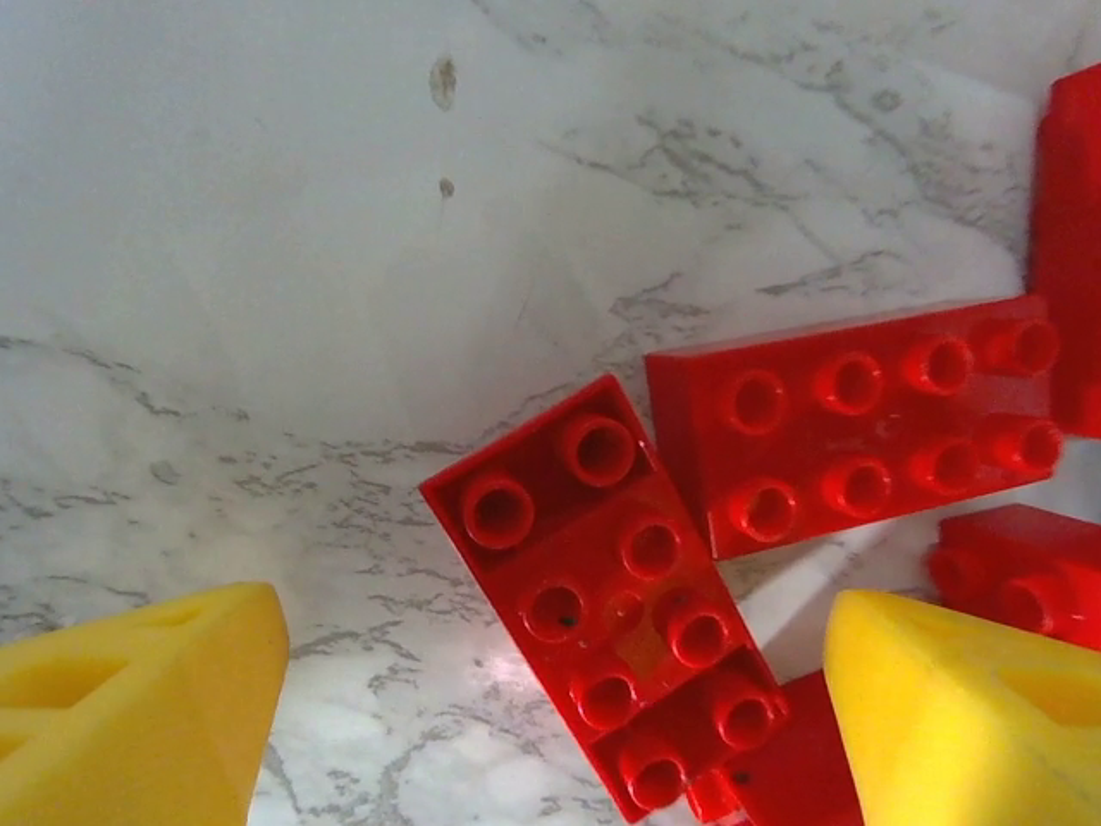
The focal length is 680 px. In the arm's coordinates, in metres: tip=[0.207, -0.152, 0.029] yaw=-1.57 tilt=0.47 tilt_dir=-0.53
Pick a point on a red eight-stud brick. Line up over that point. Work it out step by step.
Red eight-stud brick: pixel (602, 594)
Where the gripper would land: (554, 619)
Error right in the image ≈ 0.007 m
Error up in the image ≈ 0.003 m
Image right, in the arm's axes = (cos(yaw), sin(yaw)) = (cos(-1.57), sin(-1.57)) = (0.001, -1.000)
Image up, in the arm's axes = (-sin(yaw), cos(yaw)) = (1.000, 0.001)
Move = error right × image right + error up × image up = 0.007 × (0.001, -1.000) + 0.003 × (1.000, 0.001) = (0.003, -0.007) m
New position = tip + move = (0.207, -0.152) + (0.003, -0.007) = (0.210, -0.159) m
Distance to move = √(0.003² + (-0.007)²) = 0.008 m
Lined up before moving (within 0.02 m)? 0.008 < 0.02, so yes
